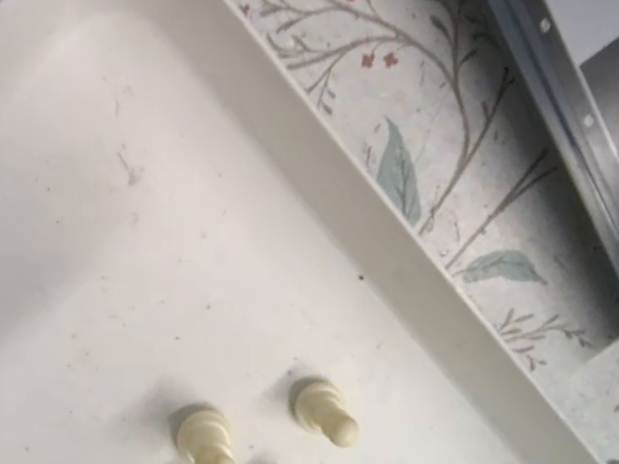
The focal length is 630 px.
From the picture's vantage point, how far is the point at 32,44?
0.531 ft

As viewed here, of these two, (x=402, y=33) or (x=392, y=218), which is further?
(x=402, y=33)

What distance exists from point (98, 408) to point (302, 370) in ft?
0.21

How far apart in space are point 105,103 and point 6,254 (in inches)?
1.97

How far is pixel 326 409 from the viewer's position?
0.19 m

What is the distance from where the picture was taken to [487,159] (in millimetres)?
215

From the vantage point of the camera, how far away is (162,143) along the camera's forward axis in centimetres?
18.1

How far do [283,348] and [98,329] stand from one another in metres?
0.06

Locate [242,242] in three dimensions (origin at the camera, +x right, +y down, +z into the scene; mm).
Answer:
(-21, 3, 192)

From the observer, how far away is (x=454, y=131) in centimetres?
21.1

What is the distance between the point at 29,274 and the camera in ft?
0.56

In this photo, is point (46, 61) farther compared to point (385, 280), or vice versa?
point (385, 280)

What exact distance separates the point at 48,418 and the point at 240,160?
9.5cm

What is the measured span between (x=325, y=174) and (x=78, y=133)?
2.72 inches

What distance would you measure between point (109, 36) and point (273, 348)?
99 millimetres

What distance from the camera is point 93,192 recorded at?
0.576 feet

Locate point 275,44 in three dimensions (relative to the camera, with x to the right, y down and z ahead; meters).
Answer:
(-0.012, -0.049, 0.190)

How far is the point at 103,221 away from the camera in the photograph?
6.98 inches

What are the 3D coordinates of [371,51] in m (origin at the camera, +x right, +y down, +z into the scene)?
(0.015, -0.047, 0.199)

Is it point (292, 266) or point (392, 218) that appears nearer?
point (392, 218)

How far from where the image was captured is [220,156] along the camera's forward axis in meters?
0.19
